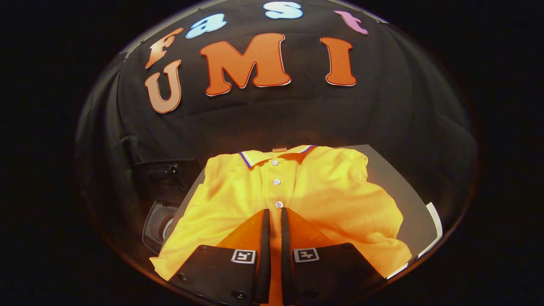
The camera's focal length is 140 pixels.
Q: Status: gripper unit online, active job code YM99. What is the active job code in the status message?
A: It's YM99.
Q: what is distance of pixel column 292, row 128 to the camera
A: 62.7 cm
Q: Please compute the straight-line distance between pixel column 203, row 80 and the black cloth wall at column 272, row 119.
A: 40.9 cm
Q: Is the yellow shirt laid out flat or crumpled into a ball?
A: The yellow shirt is laid out mostly flat.
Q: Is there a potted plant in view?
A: No, there isn't one.
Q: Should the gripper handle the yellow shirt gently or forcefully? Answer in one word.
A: Gently
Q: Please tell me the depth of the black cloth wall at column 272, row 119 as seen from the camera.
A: 60.3 cm
